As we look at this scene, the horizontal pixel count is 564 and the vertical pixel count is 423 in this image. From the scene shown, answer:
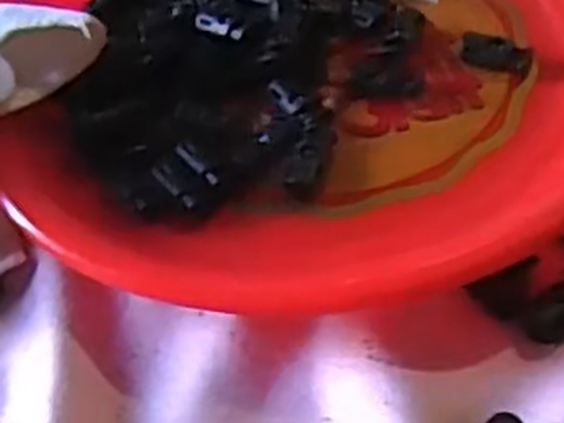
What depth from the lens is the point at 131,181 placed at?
1.129 ft

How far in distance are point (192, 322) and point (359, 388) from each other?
0.194ft

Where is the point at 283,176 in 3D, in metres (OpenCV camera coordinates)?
(0.001, -0.012, 0.344)

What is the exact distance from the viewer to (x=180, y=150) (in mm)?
351

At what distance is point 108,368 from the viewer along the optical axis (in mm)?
309

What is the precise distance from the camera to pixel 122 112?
360 millimetres

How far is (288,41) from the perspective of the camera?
36.8cm

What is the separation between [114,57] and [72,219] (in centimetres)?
7.5

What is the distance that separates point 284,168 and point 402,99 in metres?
0.055

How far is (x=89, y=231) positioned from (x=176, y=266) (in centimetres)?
3.2

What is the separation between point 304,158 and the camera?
0.345 m

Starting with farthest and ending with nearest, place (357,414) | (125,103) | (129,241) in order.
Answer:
(125,103)
(129,241)
(357,414)

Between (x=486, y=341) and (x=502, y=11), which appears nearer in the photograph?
(x=486, y=341)

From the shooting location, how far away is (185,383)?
0.305 m

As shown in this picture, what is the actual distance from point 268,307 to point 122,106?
99 millimetres

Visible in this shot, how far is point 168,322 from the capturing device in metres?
0.320

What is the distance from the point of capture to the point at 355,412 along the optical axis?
0.292 m

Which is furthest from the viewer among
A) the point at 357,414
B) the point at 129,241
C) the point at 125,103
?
the point at 125,103

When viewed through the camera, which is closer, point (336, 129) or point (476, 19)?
point (336, 129)

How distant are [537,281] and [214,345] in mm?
107

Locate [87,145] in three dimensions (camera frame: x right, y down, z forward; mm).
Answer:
(-69, -24, 352)

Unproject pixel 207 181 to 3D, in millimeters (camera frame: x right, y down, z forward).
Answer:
(-26, -10, 344)
